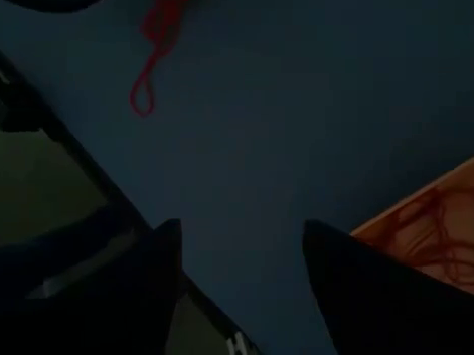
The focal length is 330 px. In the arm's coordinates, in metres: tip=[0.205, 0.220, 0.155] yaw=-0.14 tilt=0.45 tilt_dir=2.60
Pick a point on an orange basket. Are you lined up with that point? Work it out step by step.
Orange basket: at (455, 230)
Where the gripper would land: (312, 164)
Offset right in the picture: about 0.096 m
Offset up in the picture: about -0.036 m
Picture right, in the arm's axes = (cos(yaw), sin(yaw)) = (cos(-0.14), sin(-0.14)) = (0.990, -0.140)
Picture up, in the arm's axes = (-sin(yaw), cos(yaw)) = (0.140, 0.990)
Move = offset right * picture right + offset up * picture up = 0.096 * (0.990, -0.140) + (-0.036) * (0.140, 0.990) = (0.090, -0.049) m
Target = tip + move = (0.205, 0.220) + (0.090, -0.049) = (0.295, 0.171) m
Distance to move = sqrt(0.090^2 + (-0.049)^2) = 0.102 m
Lined up (within 0.02 m)? 0.102 >= 0.02, so no
